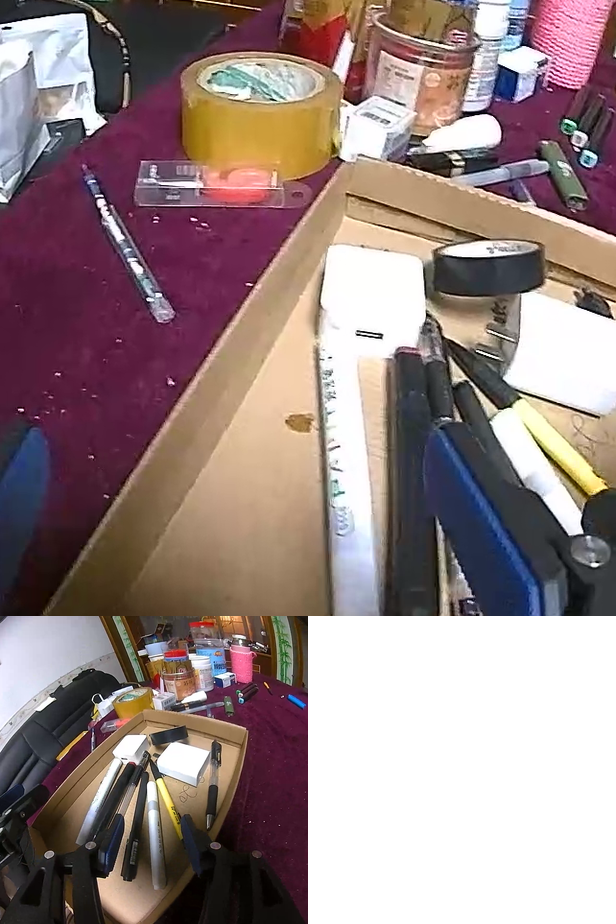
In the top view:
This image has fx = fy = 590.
From the image, the width of the packing tape roll at (257, 109) is estimated at 0.101m.
Of the pen at (127, 243) and the shallow cardboard tray at (204, 392), the lower depth value goes to the shallow cardboard tray.
The packing tape roll at (257, 109) is at a depth of 0.344m.
